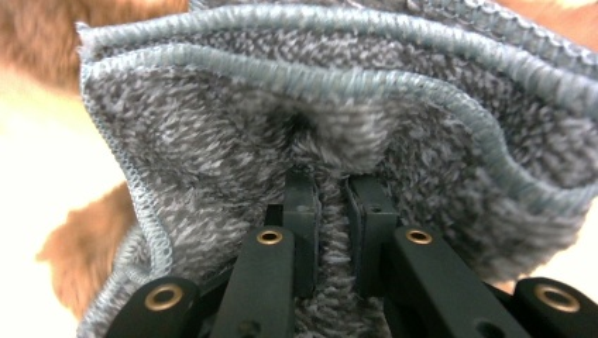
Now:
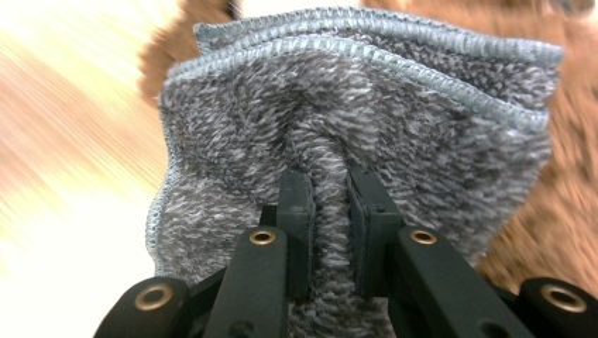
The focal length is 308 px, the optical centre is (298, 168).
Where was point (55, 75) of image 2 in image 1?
out of view
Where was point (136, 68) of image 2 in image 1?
out of view
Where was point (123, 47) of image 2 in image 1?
out of view
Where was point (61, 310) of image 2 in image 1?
out of view
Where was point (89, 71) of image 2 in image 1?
out of view
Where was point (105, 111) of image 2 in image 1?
out of view
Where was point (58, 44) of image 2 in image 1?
out of view
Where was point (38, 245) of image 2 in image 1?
out of view
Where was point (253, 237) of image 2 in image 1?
on the gripper
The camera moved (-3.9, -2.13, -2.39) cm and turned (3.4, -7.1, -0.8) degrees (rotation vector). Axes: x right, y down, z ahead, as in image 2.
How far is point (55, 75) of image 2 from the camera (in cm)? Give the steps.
Same point in image 1: out of view, so can't triangulate
Depth ≈ 23.2 cm
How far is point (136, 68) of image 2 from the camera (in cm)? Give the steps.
Same point in image 1: out of view, so can't triangulate
Depth ≈ 23.7 cm
